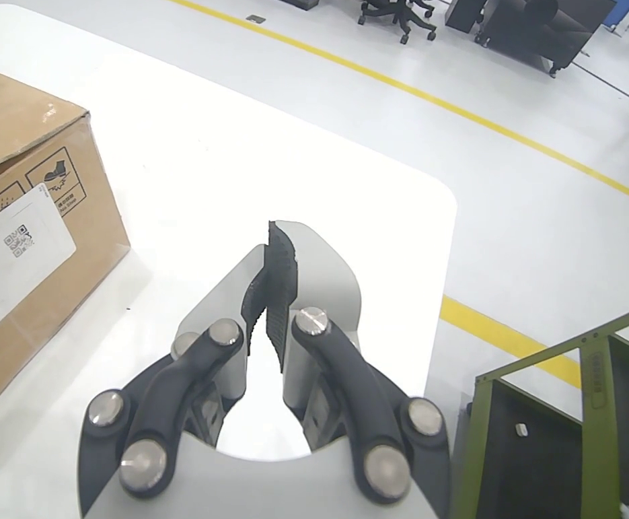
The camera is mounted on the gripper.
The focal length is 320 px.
[INFO] the green-framed black cart at pixel (595, 369) camera range: 63.2 cm
[INFO] shallower of the spot at pixel (504, 112) and the spot at pixel (246, 229): the spot at pixel (246, 229)
[INFO] depth at the spot at pixel (434, 261): 43.3 cm
[INFO] estimated depth of the spot at pixel (336, 504): 5.8 cm
[INFO] point-to-point distance the green-framed black cart at pixel (595, 369)–the spot at pixel (434, 261): 46.5 cm
[INFO] distance camera to the spot at pixel (435, 289): 40.8 cm
[INFO] measured distance the spot at pixel (336, 504) to the spot at pixel (435, 289): 37.7 cm
